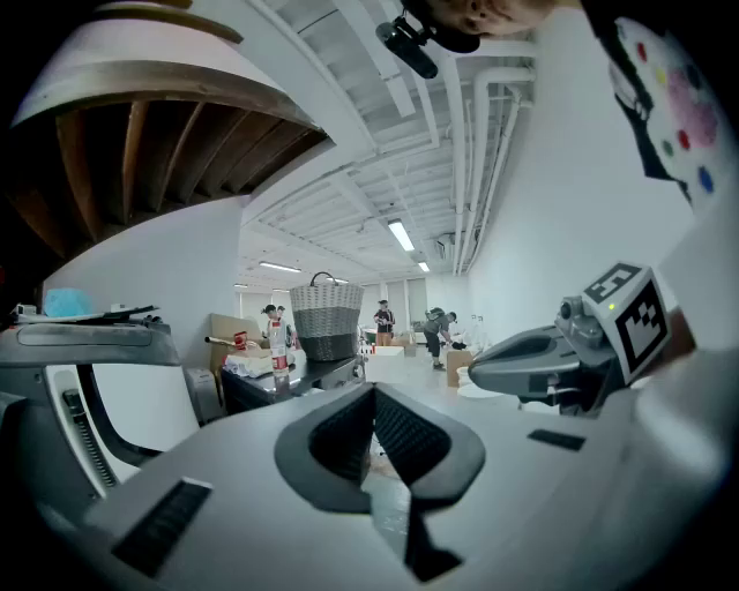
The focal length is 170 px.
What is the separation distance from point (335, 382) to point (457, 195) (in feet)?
6.510

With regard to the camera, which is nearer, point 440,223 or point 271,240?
point 440,223

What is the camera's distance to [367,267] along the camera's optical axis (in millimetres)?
5077

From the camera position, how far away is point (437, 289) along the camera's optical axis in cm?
484.6

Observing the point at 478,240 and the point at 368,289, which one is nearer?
the point at 478,240

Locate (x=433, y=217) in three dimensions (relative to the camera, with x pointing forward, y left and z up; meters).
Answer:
(2.646, -1.072, 1.291)

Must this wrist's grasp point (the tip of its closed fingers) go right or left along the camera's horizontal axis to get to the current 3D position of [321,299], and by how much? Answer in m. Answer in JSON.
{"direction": "left", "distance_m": 0.250}

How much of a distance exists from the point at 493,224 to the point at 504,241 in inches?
18.83

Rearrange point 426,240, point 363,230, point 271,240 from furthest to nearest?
point 426,240, point 271,240, point 363,230

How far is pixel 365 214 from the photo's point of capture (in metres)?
2.245

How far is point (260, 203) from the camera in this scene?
1709 millimetres

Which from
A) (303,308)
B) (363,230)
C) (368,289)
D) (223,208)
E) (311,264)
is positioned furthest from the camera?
(368,289)

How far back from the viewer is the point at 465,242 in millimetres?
2828

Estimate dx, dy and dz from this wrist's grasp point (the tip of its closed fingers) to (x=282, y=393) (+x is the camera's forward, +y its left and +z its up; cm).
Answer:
(37.8, 29.0, -26.7)

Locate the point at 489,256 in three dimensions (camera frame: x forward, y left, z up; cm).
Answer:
(254.6, -201.5, 64.5)

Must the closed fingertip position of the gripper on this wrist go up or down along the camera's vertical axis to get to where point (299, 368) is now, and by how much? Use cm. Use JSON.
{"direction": "down", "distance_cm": 29.4}

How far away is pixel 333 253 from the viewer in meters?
4.185

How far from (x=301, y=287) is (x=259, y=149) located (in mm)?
1264

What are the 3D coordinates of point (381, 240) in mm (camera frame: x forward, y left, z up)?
(3567, -267, 1154)

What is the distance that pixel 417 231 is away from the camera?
303.0cm

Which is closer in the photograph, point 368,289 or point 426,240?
point 426,240

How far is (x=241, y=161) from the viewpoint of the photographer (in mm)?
950

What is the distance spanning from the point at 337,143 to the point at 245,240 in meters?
2.915

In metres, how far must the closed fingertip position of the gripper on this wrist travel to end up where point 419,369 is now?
3.867

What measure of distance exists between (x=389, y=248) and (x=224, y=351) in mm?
3710

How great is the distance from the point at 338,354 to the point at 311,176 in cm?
159.6

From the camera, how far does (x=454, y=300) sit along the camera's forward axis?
15.302 feet
